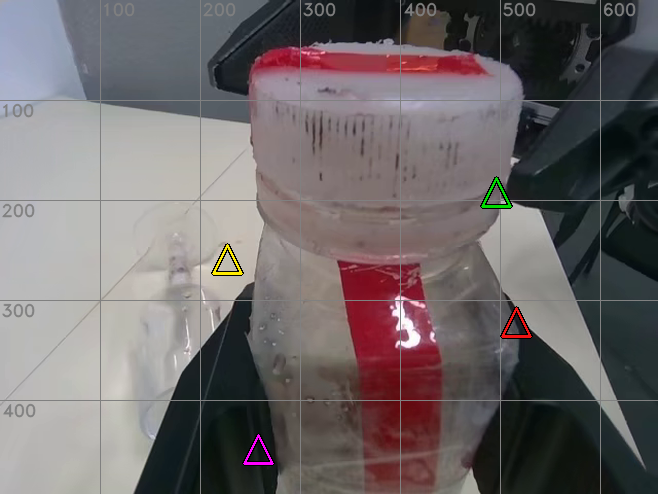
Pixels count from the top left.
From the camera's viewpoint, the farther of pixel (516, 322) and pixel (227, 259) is pixel (227, 259).
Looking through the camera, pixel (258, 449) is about 6 centimeters away.
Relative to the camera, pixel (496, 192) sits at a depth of 6 centimeters.
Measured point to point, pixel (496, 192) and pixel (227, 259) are 32 centimeters apart.
